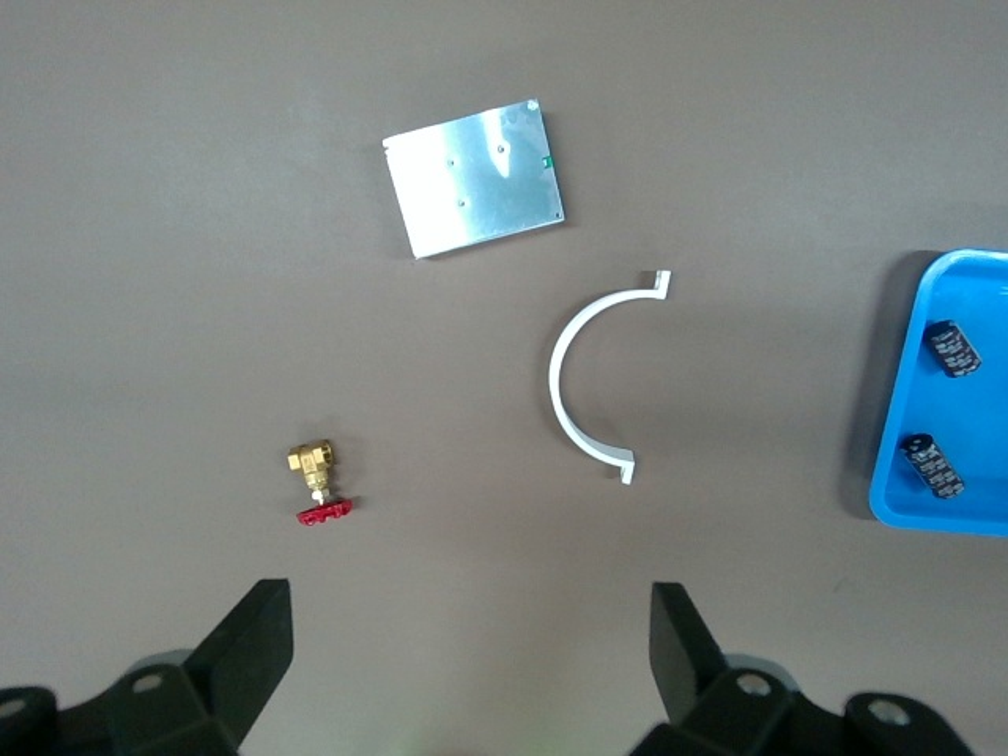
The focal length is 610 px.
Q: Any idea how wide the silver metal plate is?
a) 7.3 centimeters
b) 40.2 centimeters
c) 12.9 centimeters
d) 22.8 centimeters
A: c
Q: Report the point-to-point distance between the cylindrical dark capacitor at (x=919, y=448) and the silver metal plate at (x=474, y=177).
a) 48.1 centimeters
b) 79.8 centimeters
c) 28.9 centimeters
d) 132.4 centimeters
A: a
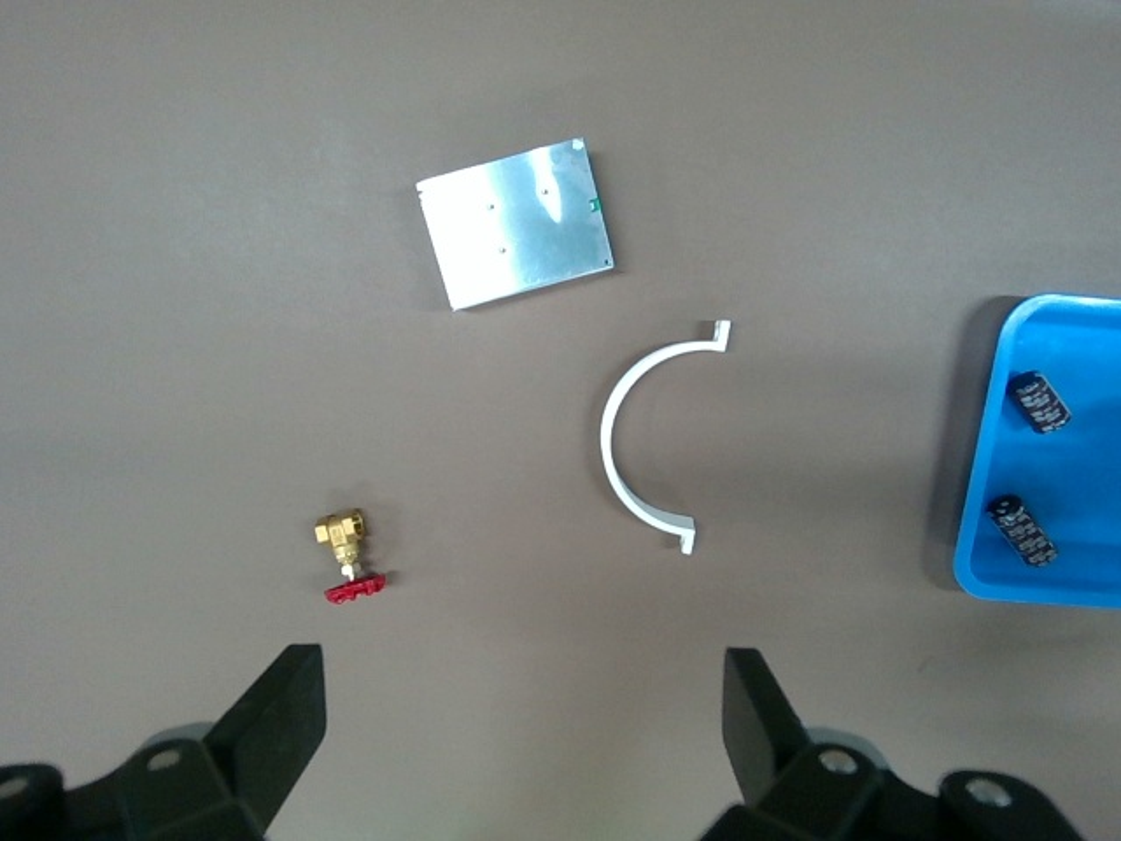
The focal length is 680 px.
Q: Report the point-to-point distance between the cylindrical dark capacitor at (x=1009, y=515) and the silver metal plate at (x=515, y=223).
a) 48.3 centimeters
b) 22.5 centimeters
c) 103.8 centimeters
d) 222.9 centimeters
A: a
